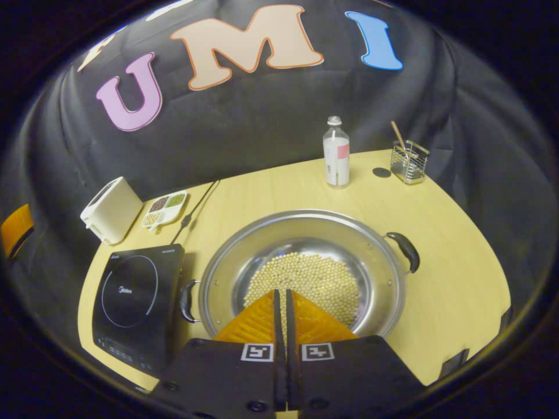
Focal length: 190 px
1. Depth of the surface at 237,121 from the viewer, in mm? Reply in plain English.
The distance between the lens and the surface at 237,121 is 477 millimeters.
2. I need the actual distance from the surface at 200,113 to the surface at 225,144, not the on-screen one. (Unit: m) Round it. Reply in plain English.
Between the surface at 200,113 and the surface at 225,144, the distance is 0.14 meters.
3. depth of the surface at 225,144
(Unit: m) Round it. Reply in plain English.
Seen from the camera, the surface at 225,144 lies at a depth of 0.53 meters.
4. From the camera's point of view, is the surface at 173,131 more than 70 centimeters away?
no
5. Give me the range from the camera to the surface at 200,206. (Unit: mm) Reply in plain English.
The distance from the camera to the surface at 200,206 is 534 millimeters.
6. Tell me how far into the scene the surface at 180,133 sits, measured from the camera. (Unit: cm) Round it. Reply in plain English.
From the lens, the surface at 180,133 is about 47 centimeters away.
